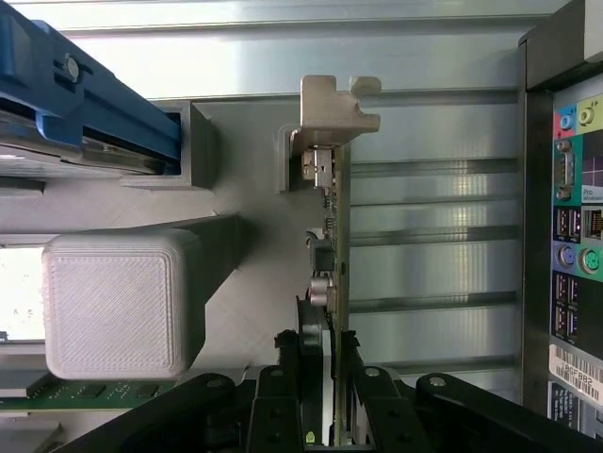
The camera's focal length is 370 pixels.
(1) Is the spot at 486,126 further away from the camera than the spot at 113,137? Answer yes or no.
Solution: Yes
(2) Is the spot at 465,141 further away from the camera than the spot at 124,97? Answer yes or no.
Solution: Yes
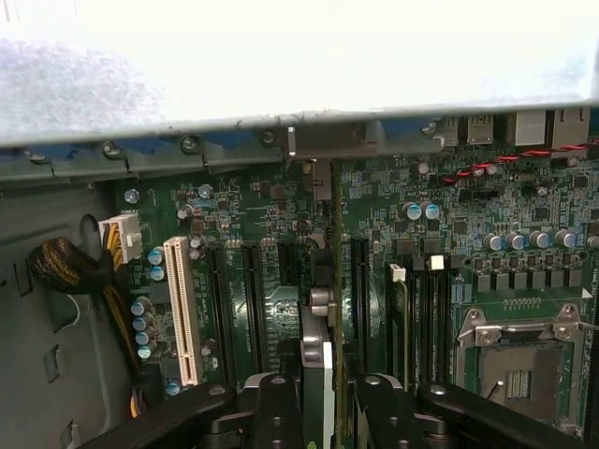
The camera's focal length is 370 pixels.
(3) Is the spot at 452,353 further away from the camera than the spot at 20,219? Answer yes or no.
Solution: Yes
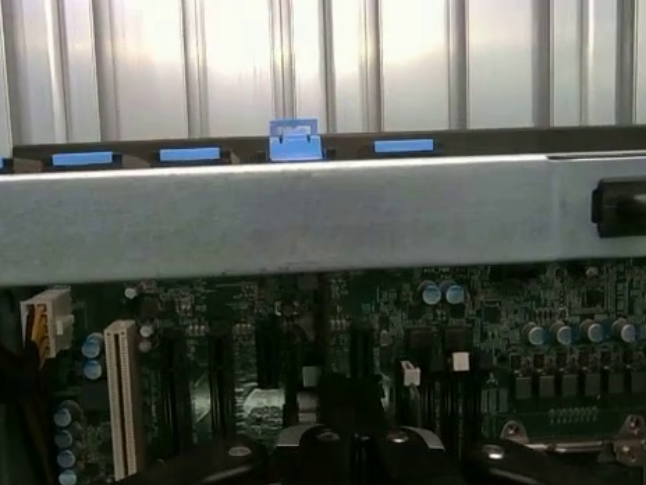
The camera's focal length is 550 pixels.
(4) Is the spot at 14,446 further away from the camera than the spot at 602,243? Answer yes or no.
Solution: Yes
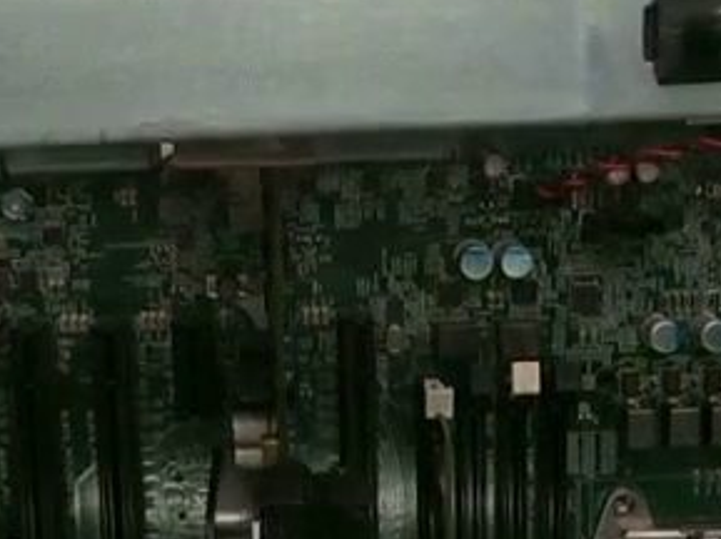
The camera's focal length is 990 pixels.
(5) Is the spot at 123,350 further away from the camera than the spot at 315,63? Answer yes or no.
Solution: Yes
